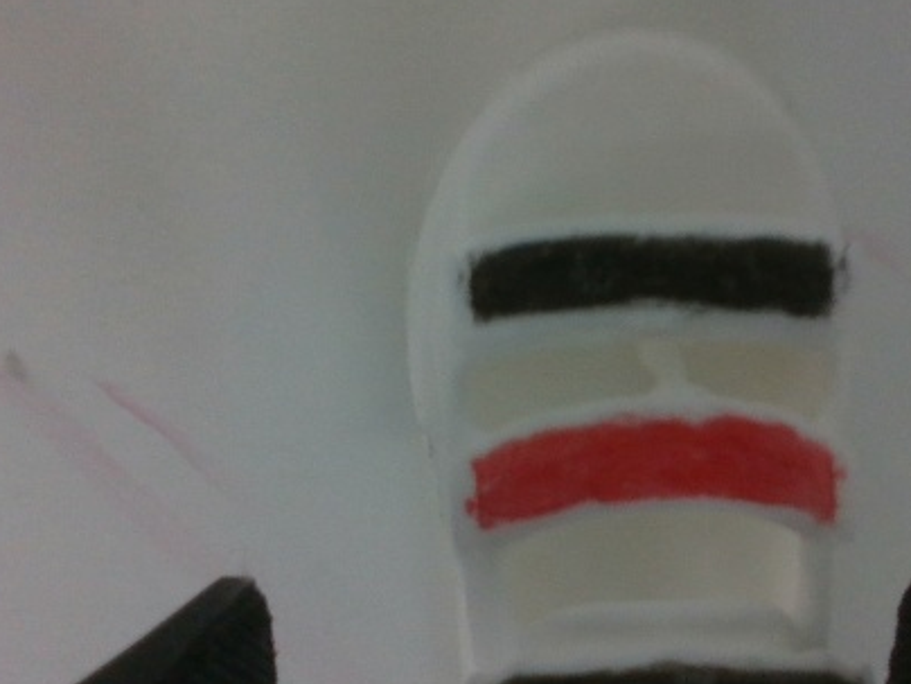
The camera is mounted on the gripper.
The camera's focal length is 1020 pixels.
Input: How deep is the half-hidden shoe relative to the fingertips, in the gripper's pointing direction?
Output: 1.4 centimeters
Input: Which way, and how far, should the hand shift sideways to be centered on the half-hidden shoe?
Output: right by 0.6 centimeters
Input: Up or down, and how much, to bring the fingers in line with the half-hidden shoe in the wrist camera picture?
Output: up by 2.5 centimeters
